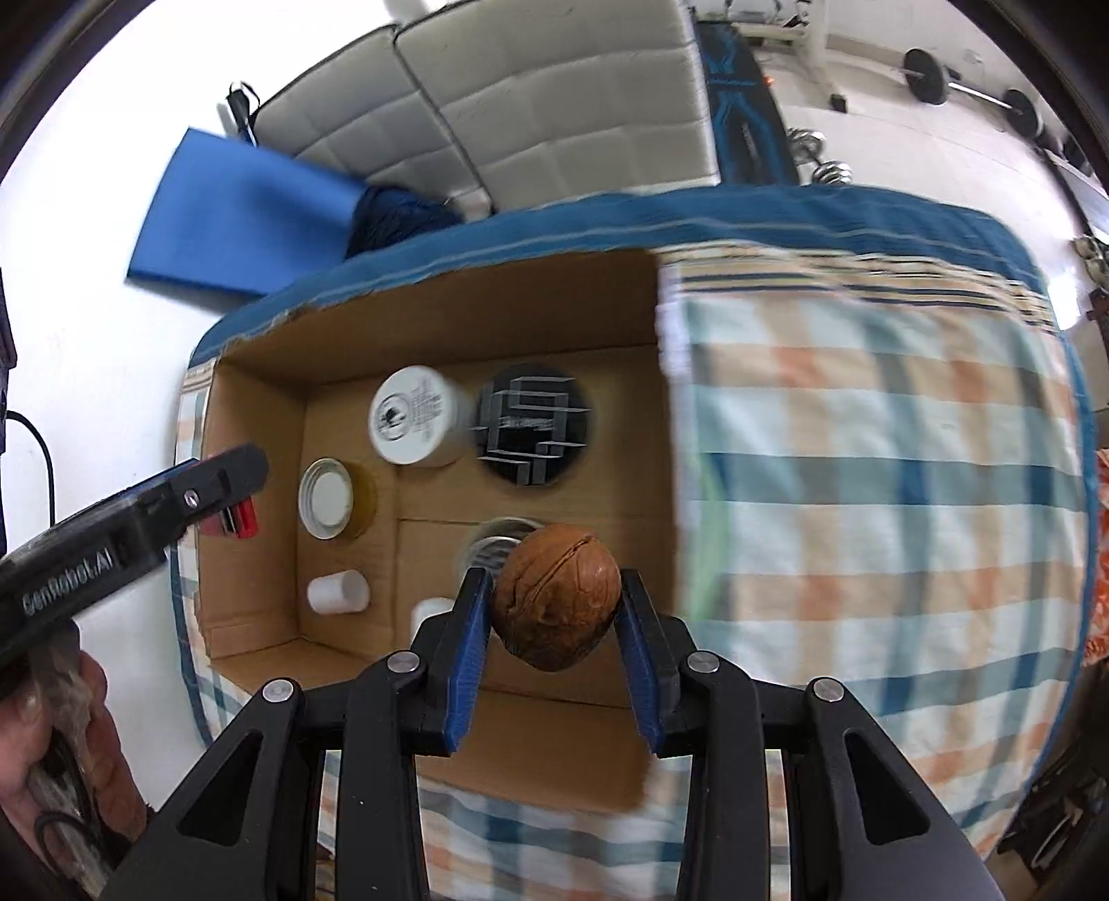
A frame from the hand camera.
Q1. Wider than 2 inches? I mean the brown walnut-like ball. Return a boolean.
A1. false

